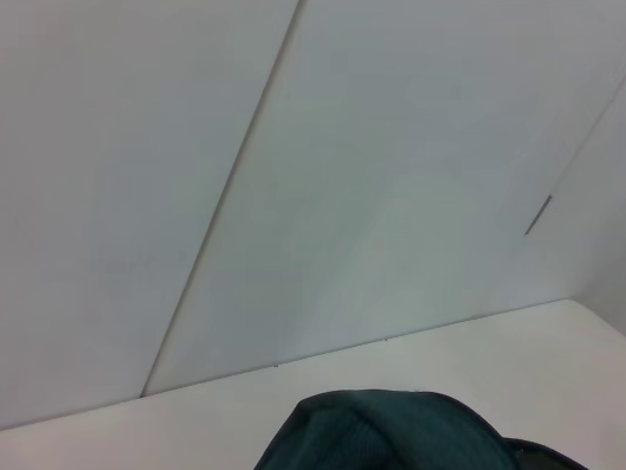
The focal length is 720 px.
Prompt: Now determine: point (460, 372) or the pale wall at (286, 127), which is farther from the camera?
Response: point (460, 372)

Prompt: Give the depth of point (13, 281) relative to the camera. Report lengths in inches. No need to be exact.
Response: 13 inches

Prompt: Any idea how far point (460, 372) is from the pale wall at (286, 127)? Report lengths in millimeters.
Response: 346 millimeters

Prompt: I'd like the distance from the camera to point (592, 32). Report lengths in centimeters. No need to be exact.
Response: 52 centimeters

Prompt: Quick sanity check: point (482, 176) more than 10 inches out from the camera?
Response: yes

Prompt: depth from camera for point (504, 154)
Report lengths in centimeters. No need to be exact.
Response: 55 centimeters

